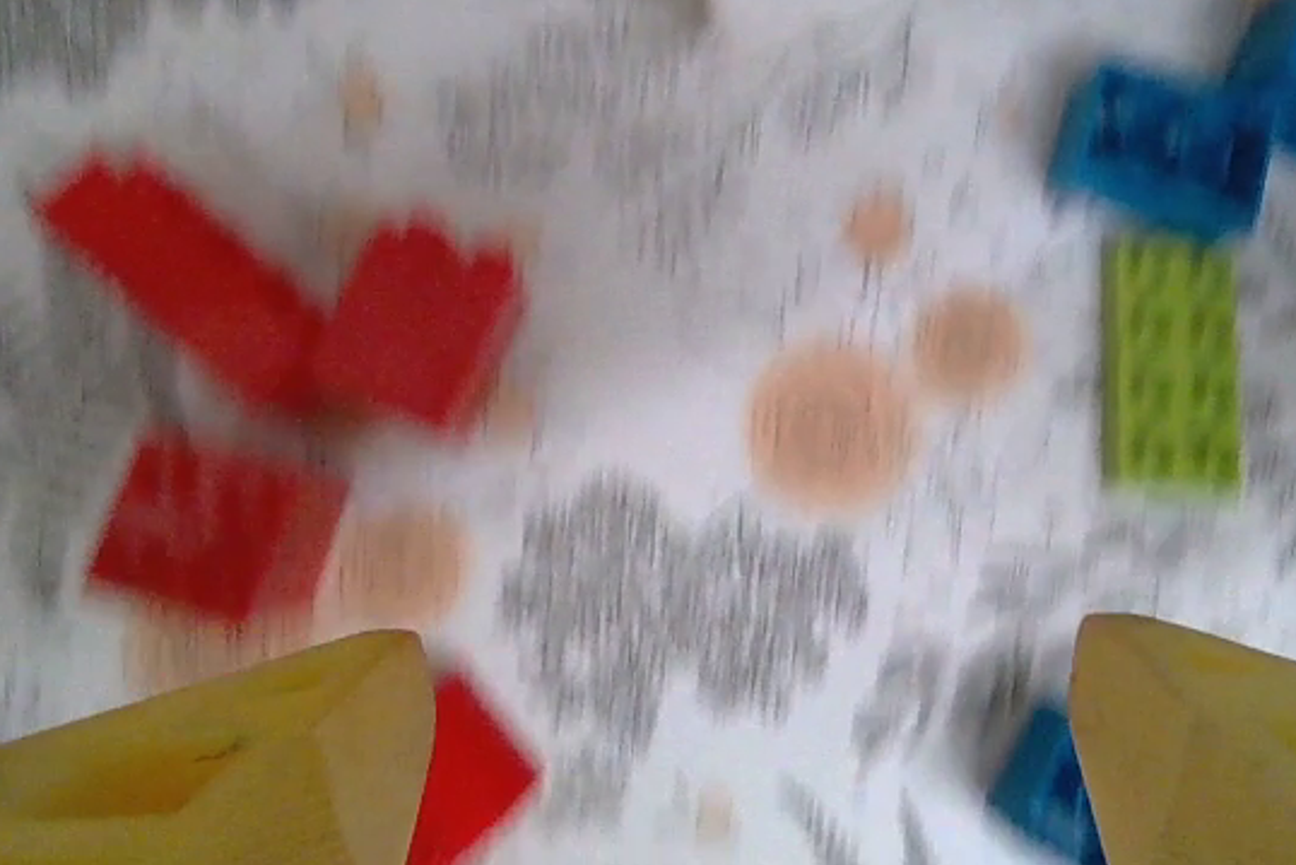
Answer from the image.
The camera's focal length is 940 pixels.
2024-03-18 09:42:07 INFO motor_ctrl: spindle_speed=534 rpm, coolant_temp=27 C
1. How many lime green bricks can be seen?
There is one lime green brick.
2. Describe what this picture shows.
A blurry view from above shows toy building bricks scattered on a white patterned surface, with the two tips of a gripper at the bottom edge.
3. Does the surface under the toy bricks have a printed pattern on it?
Yes, the surface is printed with grey shapes and peach-coloured dots.
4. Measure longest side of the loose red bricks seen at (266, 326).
6.7 cm.
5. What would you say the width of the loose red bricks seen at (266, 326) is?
2.5 cm.
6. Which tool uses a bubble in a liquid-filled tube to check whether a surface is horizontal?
A spirit level
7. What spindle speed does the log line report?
The log line reports a spindle speed of 534 rpm.
